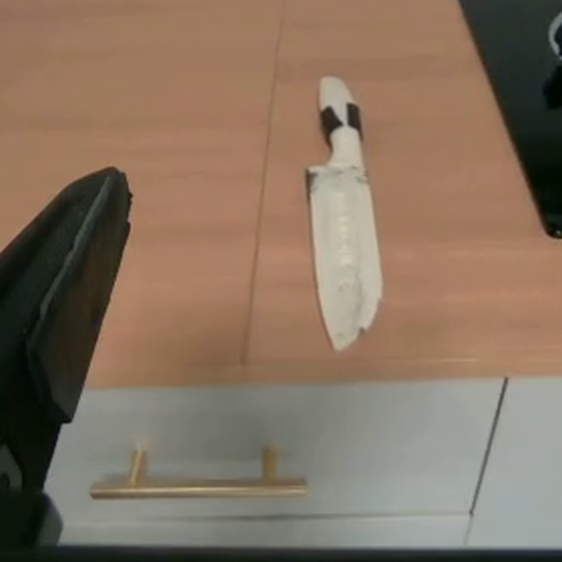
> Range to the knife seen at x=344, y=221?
Approximately 16.1 inches.
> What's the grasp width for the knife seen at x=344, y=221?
Approximately 1.6 inches.
